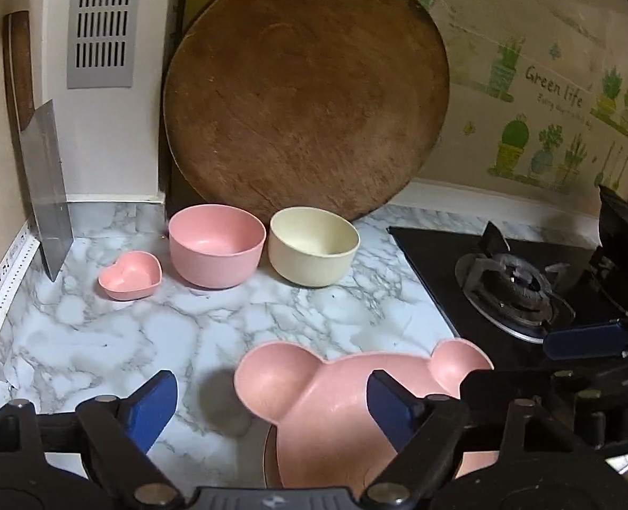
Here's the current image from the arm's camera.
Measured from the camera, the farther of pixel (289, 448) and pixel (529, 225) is pixel (529, 225).
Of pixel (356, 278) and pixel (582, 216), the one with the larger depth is pixel (582, 216).
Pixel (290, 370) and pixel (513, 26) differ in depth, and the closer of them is pixel (290, 370).
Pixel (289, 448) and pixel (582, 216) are 103.6 centimetres apart.
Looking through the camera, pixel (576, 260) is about 76.6 centimetres away.
